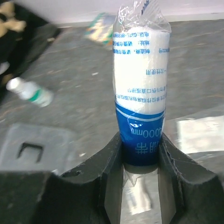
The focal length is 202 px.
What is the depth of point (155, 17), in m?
0.096
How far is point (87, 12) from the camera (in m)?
0.572
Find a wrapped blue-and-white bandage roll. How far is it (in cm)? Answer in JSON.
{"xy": [139, 70], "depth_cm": 10.0}
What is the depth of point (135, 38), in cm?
9.4
